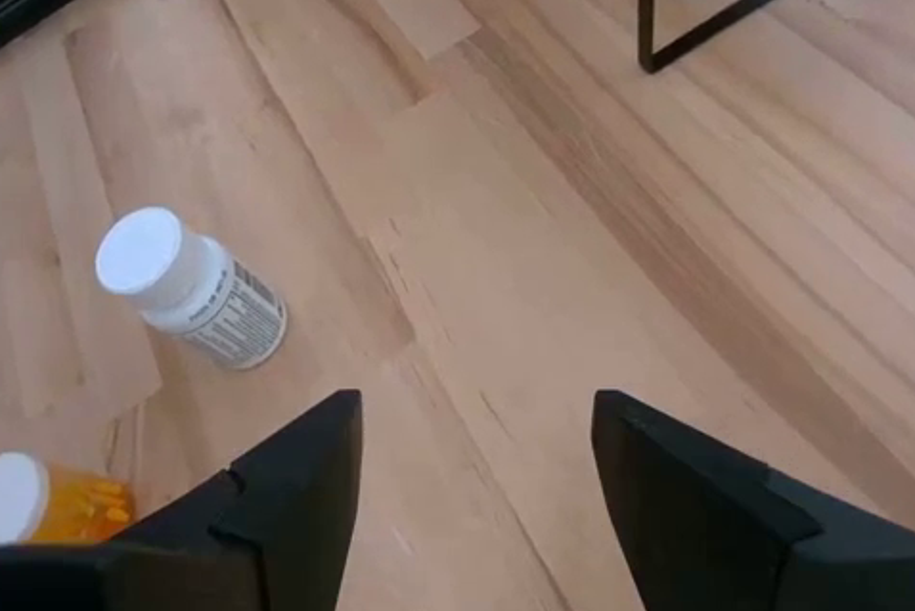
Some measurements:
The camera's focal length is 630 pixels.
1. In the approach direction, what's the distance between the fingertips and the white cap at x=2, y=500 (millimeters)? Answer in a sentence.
The white cap at x=2, y=500 lies ahead of the gripper tips, along the gripper axis, by 128mm.
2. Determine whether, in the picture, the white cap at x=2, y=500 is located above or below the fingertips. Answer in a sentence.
In the picture, the white cap at x=2, y=500 is below the fingertips.
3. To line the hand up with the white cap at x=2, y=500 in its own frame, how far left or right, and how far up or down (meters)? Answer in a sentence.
To line the gripper up with the white cap at x=2, y=500 in its own frame, it should move 0.196m left and 0.120m down.
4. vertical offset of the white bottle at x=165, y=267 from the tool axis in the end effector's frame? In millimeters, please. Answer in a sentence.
The up/down move of the end effector in its own frame that lines it up with the white bottle at x=165, y=267 is 22mm down.
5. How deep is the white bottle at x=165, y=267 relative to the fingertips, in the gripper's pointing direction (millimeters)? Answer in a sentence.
The approach depth from the fingertips to the white bottle at x=165, y=267 is about 156mm.
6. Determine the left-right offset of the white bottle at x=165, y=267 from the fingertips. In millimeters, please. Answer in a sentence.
In the left-right direction, the white bottle at x=165, y=267 is displaced from the claw by 121mm left.
